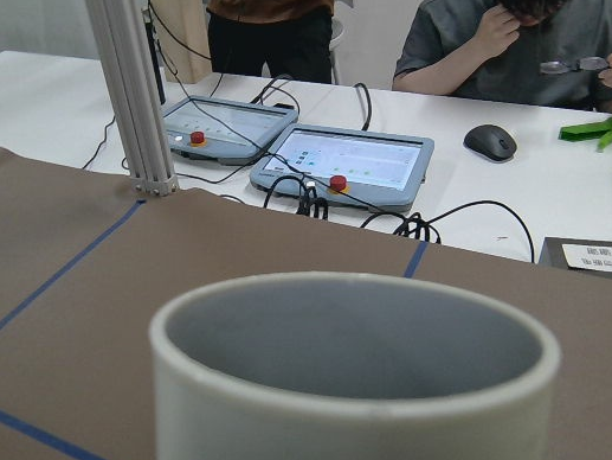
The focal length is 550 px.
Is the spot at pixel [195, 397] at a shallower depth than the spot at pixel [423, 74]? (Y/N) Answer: Y
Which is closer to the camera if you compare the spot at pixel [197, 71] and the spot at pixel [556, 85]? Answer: spot at pixel [556, 85]
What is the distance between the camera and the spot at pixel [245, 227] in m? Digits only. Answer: 0.73
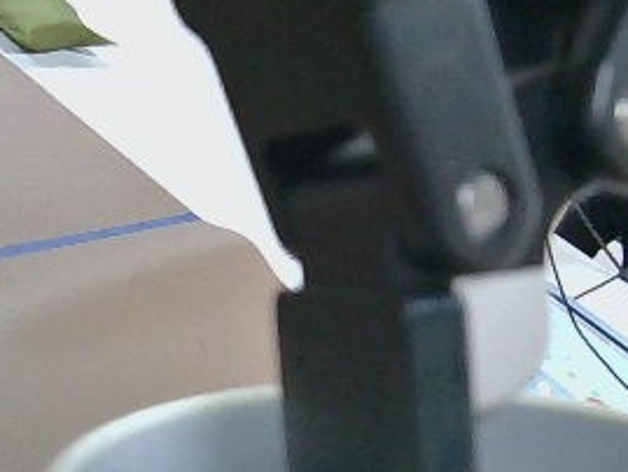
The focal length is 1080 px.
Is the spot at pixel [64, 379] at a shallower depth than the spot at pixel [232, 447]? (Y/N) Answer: N
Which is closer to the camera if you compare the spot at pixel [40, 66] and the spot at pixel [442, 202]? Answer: spot at pixel [442, 202]
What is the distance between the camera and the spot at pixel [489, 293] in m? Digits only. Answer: 0.12
